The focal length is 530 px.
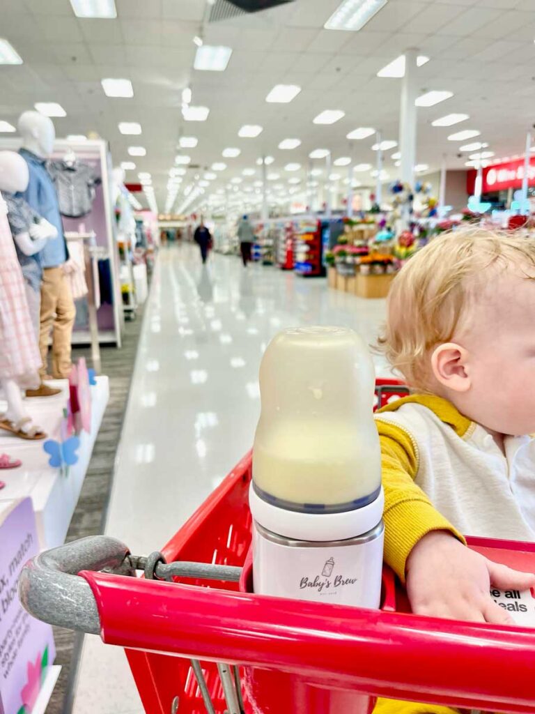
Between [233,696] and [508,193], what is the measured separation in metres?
22.9

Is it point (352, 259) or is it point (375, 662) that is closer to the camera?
point (375, 662)

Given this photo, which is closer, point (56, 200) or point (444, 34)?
point (56, 200)

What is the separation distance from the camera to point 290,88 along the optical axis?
35.4ft

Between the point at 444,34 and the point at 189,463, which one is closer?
the point at 189,463

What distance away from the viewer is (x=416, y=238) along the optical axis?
26.6ft

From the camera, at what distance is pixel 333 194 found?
104 ft

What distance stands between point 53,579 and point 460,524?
630mm

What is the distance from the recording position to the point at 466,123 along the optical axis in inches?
562

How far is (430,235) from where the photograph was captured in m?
8.09

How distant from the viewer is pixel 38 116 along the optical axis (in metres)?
2.98

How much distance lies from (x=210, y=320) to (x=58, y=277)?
3.89m

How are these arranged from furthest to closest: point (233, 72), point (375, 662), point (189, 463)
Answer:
point (233, 72) → point (189, 463) → point (375, 662)

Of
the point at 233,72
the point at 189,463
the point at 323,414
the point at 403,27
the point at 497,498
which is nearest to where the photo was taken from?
the point at 323,414

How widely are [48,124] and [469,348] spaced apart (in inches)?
118

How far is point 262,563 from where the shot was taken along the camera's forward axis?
49cm

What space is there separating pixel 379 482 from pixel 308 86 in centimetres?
1147

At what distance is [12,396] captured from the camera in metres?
2.46

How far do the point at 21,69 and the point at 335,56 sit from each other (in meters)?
5.36

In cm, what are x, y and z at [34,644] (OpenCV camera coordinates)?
(-59, 72, 134)

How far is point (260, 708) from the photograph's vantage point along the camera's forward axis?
517 mm

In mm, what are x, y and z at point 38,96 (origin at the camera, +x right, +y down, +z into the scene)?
(-4607, -5238, 10758)

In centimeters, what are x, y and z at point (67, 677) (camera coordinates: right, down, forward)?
(-56, 89, 149)
